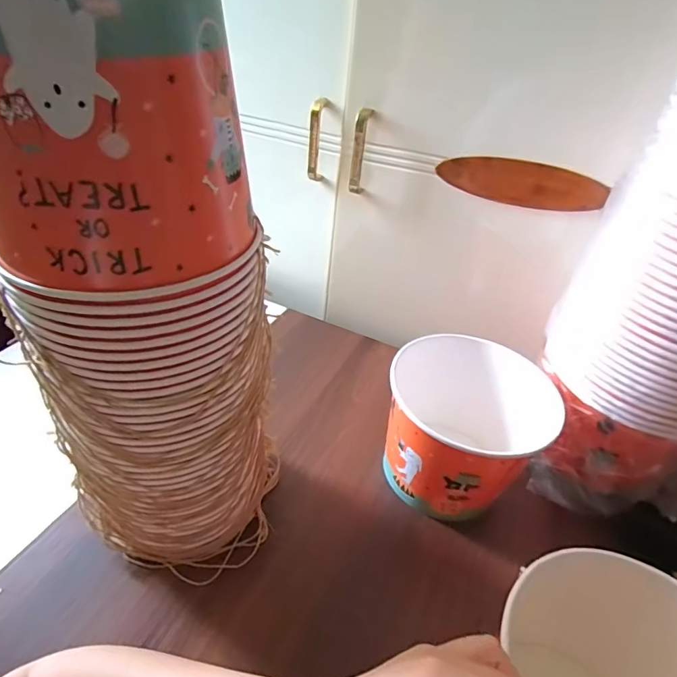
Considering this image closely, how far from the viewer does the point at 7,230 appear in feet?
0.742

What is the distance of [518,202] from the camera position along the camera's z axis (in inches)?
22.67

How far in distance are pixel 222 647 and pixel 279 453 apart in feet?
0.655

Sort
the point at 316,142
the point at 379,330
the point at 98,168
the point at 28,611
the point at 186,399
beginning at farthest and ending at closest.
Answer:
1. the point at 379,330
2. the point at 316,142
3. the point at 28,611
4. the point at 186,399
5. the point at 98,168

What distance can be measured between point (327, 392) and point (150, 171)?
42.9 centimetres

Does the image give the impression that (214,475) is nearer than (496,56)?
Yes

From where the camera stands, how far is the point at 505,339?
0.936 meters

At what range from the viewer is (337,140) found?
2.122 feet

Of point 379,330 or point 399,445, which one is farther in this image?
point 379,330

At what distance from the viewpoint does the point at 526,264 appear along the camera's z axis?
862 millimetres

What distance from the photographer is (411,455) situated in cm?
43.5

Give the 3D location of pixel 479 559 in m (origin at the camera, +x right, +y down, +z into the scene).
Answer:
(0.140, 0.223, 0.443)

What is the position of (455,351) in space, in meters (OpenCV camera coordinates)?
(0.127, 0.018, 0.503)

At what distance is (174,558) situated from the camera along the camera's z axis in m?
0.391

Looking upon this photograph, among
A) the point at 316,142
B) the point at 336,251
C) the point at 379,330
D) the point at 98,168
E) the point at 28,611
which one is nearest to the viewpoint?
the point at 98,168

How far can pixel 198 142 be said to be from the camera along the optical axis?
0.229 metres

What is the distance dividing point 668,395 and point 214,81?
0.422m

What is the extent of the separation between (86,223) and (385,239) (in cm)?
59.5

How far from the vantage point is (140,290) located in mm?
242

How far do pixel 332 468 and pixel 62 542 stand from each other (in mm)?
283

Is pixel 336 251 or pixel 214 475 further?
pixel 336 251

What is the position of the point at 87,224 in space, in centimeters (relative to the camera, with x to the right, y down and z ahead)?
(-12.5, -5.6, 21.4)

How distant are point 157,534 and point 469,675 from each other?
0.283 meters
